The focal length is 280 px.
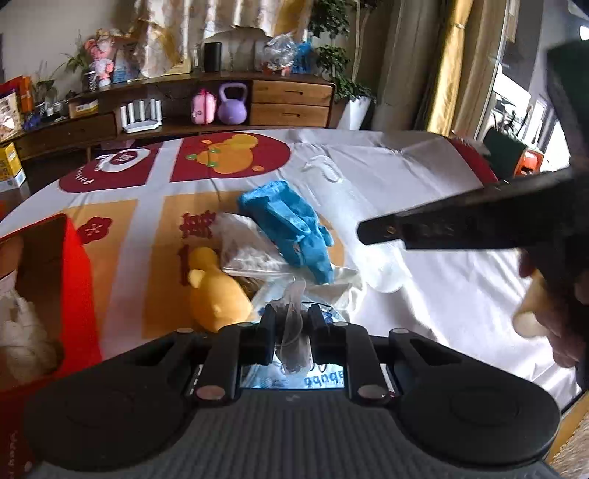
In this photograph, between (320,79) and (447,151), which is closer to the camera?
(447,151)

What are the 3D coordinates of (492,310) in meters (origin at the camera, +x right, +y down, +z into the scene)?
(0.239, 0.077, 0.259)

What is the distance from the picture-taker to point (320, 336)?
0.343ft

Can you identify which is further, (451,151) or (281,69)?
(281,69)

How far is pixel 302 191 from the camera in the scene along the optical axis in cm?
39.8

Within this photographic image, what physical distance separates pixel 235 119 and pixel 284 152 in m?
1.219

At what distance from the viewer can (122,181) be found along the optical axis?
37.5 centimetres

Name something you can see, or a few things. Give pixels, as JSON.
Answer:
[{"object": "crinkly clear bag", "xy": [293, 332]}]

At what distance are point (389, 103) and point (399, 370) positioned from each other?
6.463 feet

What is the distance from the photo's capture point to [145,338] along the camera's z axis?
0.648ft

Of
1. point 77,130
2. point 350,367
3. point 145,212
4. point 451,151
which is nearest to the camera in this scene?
point 350,367

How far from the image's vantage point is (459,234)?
9.5cm

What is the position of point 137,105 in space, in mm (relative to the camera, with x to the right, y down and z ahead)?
(-988, -898, 1398)

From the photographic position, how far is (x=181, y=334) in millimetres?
93

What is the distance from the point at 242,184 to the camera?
15.56 inches

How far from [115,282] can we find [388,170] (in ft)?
1.598

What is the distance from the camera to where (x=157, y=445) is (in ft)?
0.125

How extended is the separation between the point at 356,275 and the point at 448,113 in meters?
1.776
